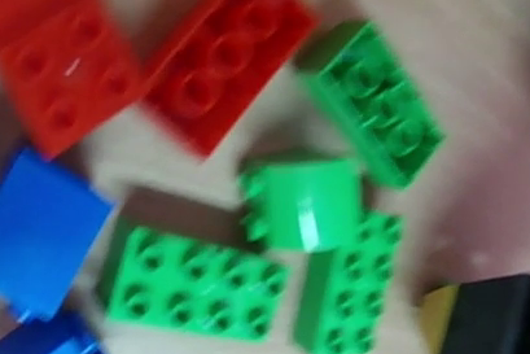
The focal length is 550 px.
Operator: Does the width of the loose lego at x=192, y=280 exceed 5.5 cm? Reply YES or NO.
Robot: NO
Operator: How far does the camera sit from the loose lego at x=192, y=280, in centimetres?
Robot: 17.7
